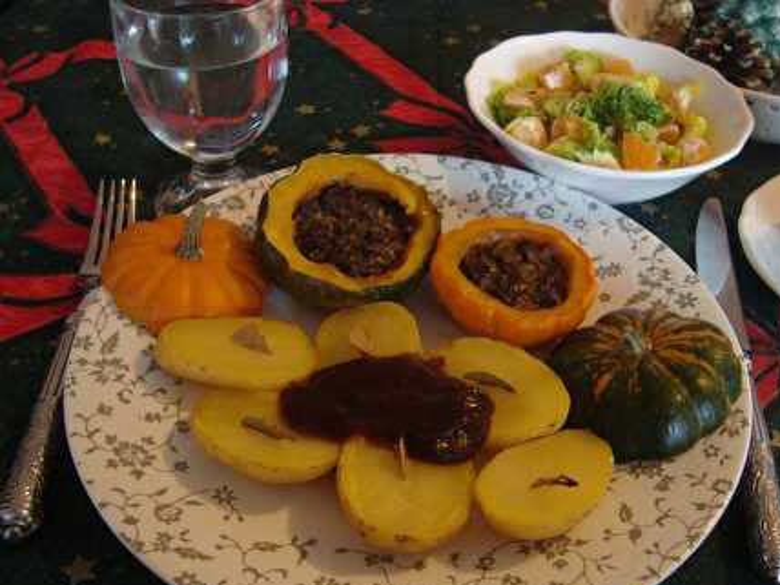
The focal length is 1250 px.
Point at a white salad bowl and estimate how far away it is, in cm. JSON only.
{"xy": [640, 57], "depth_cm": 72.3}
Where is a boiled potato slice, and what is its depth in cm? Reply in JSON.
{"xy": [236, 352], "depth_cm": 51.8}
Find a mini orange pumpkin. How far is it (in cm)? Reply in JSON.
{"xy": [498, 310], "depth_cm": 55.4}
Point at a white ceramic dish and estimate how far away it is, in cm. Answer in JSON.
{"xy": [307, 522], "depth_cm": 48.9}
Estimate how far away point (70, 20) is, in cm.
77.4
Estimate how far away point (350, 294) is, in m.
0.556
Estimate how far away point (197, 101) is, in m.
0.605
